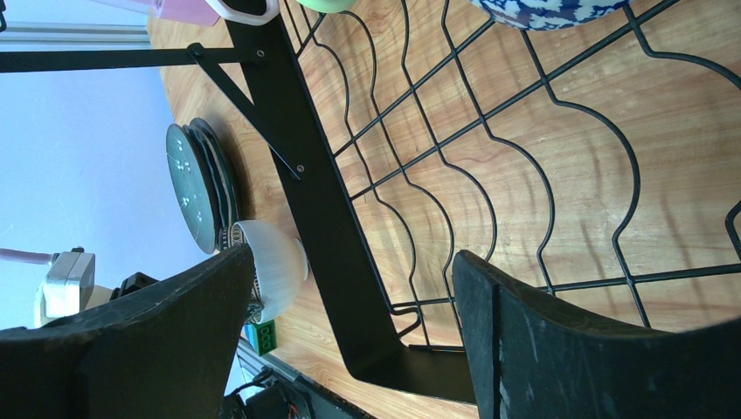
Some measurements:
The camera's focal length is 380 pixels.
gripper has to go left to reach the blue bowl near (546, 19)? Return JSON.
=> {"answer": false}
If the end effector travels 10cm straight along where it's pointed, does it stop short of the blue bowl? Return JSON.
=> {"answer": false}
